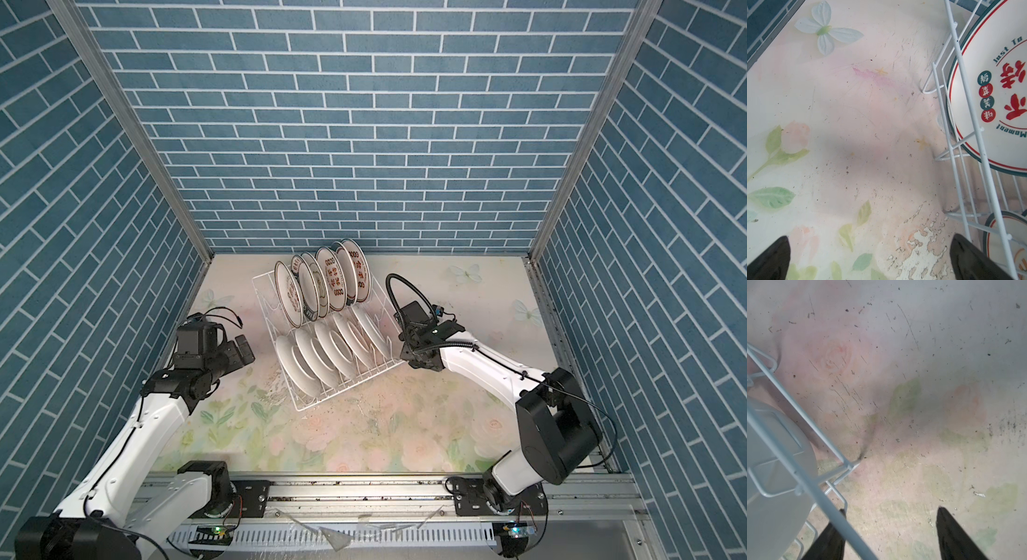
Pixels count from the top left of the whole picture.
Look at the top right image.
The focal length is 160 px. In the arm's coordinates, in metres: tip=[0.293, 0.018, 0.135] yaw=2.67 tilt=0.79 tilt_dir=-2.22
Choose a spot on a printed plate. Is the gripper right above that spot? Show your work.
Printed plate: pixel (1021, 89)
Where the gripper would land: (850, 221)
Error right in the picture ≈ 0.193 m
Error up in the picture ≈ 0.142 m
Picture right, in the arm's axes = (cos(yaw), sin(yaw)) = (cos(2.67), sin(2.67)) = (-0.891, 0.454)
Picture up, in the arm's axes = (-sin(yaw), cos(yaw)) = (-0.454, -0.891)
Move = error right * picture right + error up * picture up = 0.193 * (-0.891, 0.454) + 0.142 * (-0.454, -0.891) = (-0.236, -0.039) m
New position = tip + move = (0.293, 0.018) + (-0.236, -0.039) = (0.057, -0.021) m
Length of the move = sqrt((-0.236)^2 + (-0.039)^2) = 0.239 m
Lined up (within 0.02 m)? 0.239 >= 0.02, so no
